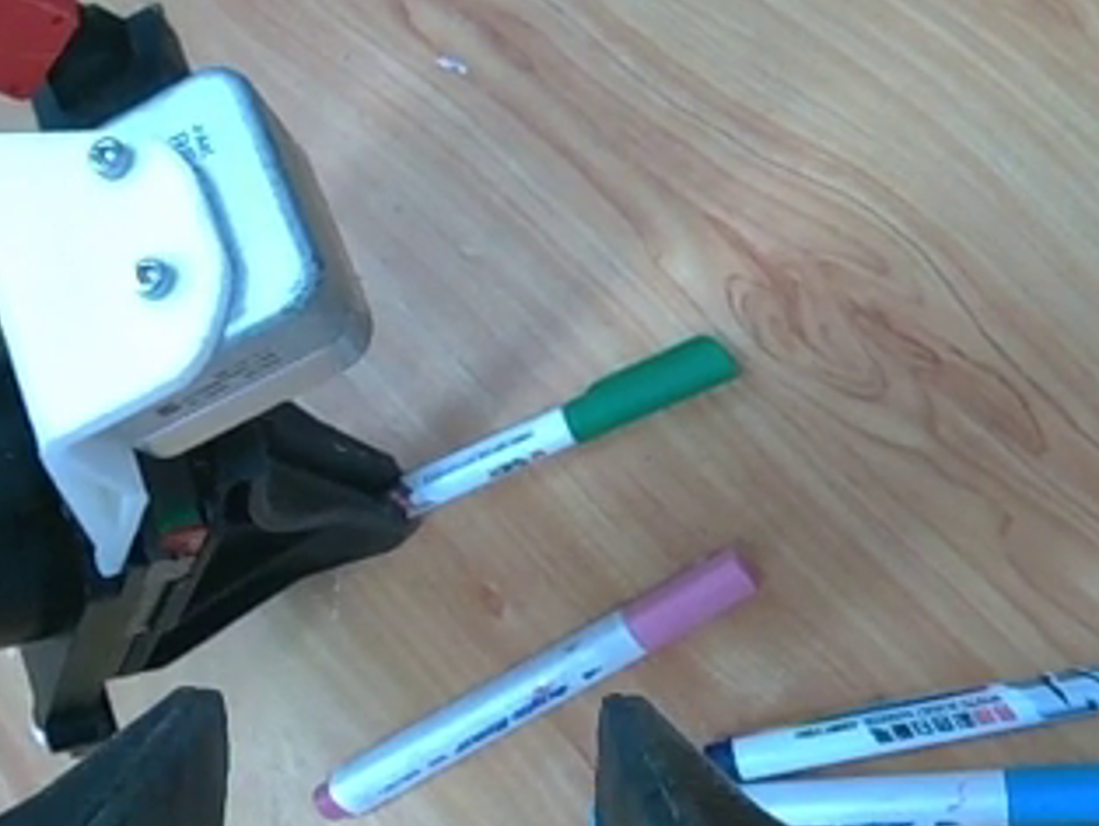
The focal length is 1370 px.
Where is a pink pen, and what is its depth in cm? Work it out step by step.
Location: (533, 684)
Endpoints: (324, 807), (747, 567)
Size in pixels = sqrt((747 - 324)**2 + (807 - 567)**2) = 486 px
Physical size ~ 12.1 cm
Distance = focal length * physical size / size in pixels = 1370 * 12.1 / 486 = 34.1 cm
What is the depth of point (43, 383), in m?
0.182
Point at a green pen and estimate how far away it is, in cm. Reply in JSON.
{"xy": [568, 421], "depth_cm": 33.3}
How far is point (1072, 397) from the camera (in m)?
0.302
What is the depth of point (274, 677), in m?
0.364
